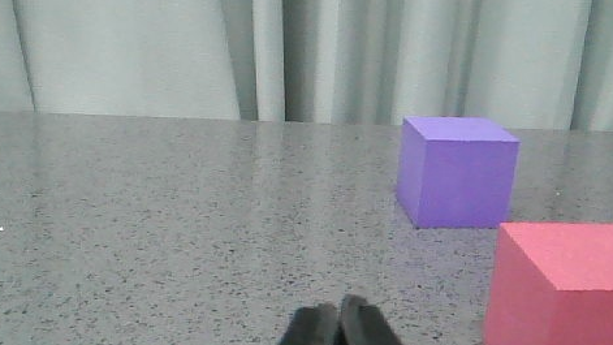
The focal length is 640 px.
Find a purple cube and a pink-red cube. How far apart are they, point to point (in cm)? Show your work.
Purple cube: at (457, 163), depth ~ 39.9 cm
Pink-red cube: at (599, 319), depth ~ 22.6 cm
Offset across the image ~ 6.7 cm
Depth offset = 39.9 - 22.6 = 17.3 cm
Straight-line distance = sqrt(offset across the image**2 + depth offset**2) = sqrt(6.7**2 + 17.3**2) = 18.6 cm
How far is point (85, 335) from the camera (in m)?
0.28
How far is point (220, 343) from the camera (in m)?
0.28
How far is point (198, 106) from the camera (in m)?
0.64
